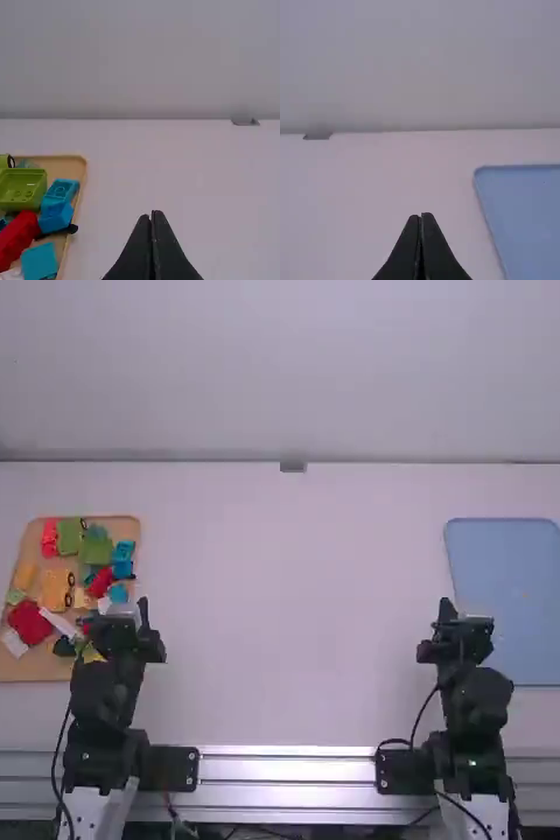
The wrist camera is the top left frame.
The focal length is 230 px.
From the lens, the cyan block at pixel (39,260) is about 10 inches away.
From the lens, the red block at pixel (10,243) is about 10 inches away.
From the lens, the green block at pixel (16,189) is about 13 inches away.
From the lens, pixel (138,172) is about 16 inches away.
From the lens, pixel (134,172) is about 16 inches away.
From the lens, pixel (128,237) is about 12 inches away.
